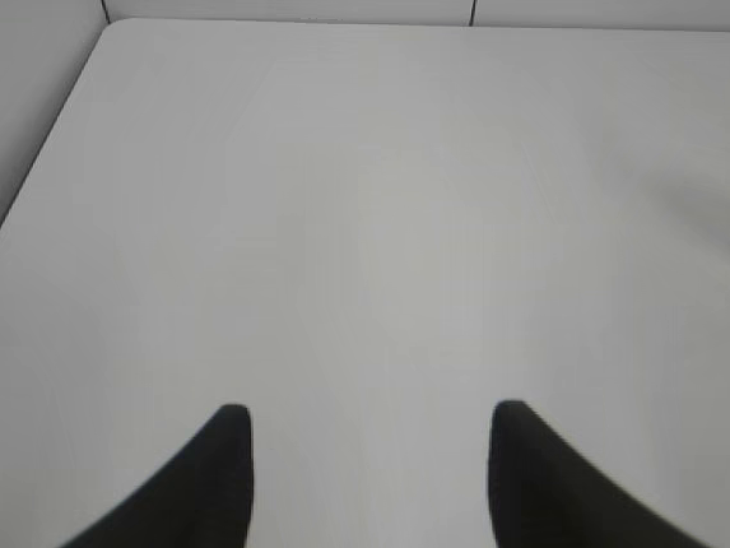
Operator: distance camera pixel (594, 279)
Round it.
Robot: Roughly 42 centimetres.
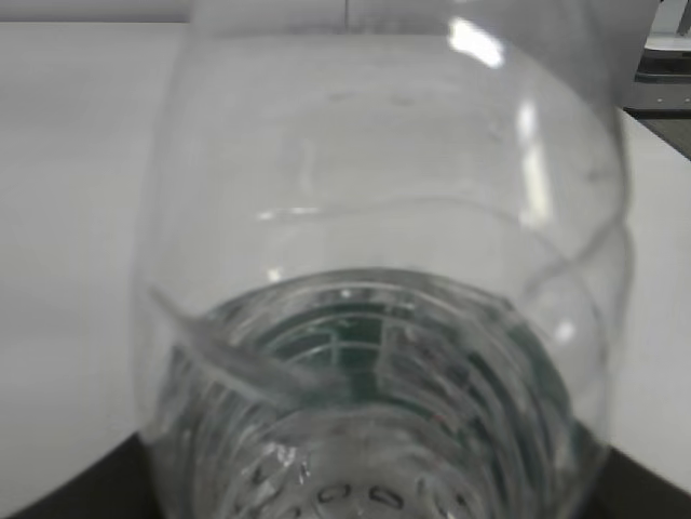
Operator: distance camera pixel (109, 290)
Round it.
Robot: Roughly 23 centimetres.
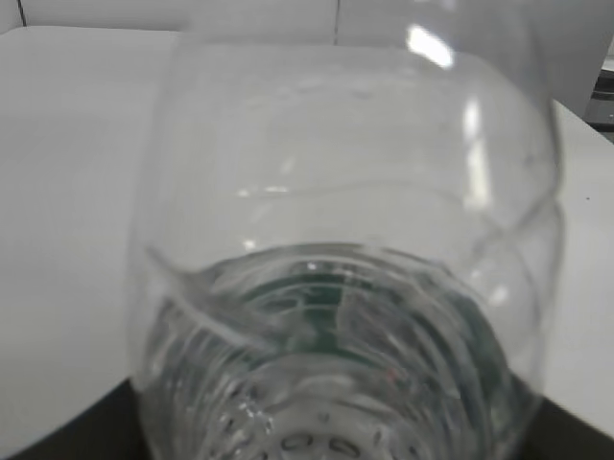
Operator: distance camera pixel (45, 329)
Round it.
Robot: Roughly 20 centimetres.
